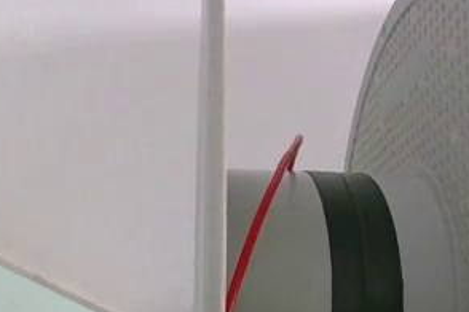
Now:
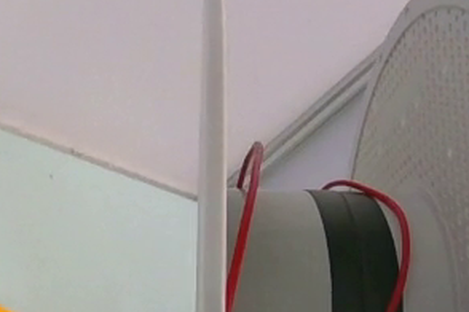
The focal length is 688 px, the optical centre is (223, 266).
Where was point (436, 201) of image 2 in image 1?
moved
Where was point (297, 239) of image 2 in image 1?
moved
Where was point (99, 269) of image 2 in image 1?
out of view
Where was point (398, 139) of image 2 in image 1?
moved
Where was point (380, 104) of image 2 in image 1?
moved
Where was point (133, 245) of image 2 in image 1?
out of view
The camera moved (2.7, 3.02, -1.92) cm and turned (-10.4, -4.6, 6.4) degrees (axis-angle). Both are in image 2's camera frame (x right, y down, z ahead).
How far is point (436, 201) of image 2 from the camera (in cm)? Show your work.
Match in image 1: it moved, so can't triangulate
Depth ~ 17.2 cm
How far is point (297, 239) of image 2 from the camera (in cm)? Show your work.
Match in image 1: it moved, so can't triangulate
Depth ~ 17.3 cm
